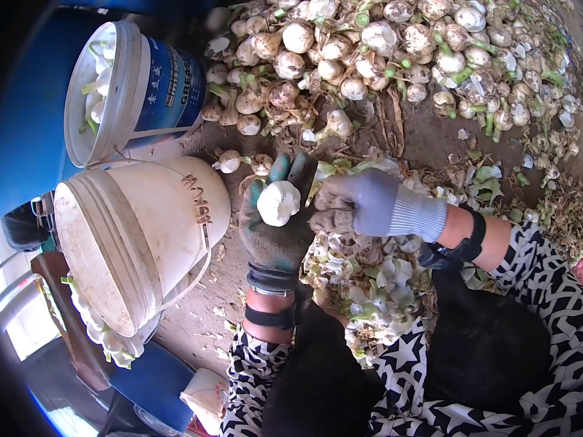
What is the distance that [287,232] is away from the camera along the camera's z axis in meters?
0.285

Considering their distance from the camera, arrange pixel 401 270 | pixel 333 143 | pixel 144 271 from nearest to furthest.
pixel 144 271 < pixel 401 270 < pixel 333 143

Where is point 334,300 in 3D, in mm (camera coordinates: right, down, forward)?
(104, 207, 533)

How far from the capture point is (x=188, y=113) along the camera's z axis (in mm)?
425

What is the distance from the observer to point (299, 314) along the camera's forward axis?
346 millimetres

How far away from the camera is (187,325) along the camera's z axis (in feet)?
2.674

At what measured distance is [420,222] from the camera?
0.704 feet

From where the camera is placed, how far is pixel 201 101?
1.443 feet

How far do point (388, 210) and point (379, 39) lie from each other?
265 millimetres

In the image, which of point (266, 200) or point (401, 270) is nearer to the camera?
point (266, 200)

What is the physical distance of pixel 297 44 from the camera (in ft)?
0.994

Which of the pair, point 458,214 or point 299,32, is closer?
point 458,214

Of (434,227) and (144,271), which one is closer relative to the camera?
(434,227)

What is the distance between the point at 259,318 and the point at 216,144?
412 millimetres

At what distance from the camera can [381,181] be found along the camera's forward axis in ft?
0.728

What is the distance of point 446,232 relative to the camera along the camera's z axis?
204mm

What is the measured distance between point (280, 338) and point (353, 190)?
0.228 m

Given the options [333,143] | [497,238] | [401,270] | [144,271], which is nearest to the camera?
[497,238]

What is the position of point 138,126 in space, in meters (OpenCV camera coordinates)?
(-0.280, -0.157, 0.308)

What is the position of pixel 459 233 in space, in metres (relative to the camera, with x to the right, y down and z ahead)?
(0.186, 0.018, 0.200)

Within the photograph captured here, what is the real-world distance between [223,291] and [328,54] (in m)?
0.687

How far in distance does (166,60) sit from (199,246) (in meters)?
0.379

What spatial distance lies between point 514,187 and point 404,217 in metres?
0.469
